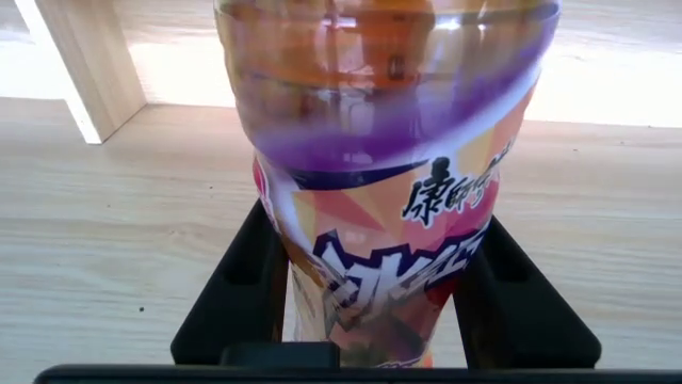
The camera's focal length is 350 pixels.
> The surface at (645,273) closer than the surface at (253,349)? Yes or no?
No.
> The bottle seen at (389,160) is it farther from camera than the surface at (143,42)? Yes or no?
No.
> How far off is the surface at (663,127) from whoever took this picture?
About 44.4 cm.
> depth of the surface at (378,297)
About 8.5 cm.
